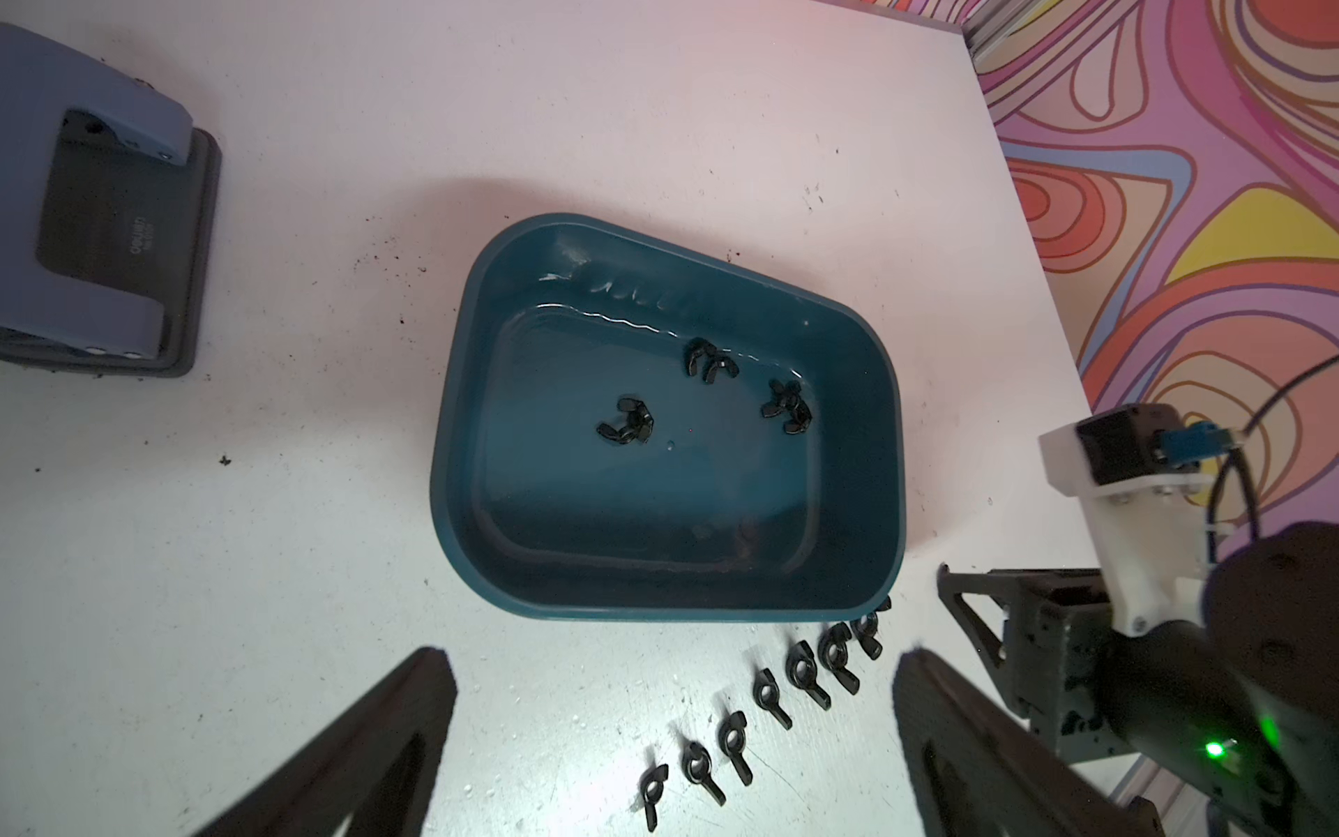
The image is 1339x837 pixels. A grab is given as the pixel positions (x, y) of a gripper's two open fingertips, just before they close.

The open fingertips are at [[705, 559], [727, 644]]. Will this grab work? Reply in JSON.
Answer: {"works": true}

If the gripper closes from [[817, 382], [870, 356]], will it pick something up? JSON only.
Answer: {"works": true}

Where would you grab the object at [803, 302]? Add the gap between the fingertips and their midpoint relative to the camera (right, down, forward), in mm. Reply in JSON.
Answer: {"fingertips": [[700, 654], [713, 552]], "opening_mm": 45, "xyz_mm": [18, 89, 235]}

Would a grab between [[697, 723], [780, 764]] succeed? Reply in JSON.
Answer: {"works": false, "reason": "slips"}

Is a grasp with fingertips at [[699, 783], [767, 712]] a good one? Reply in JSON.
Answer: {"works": false, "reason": "slips"}

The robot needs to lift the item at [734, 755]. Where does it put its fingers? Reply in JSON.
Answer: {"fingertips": [[727, 672], [745, 822]]}

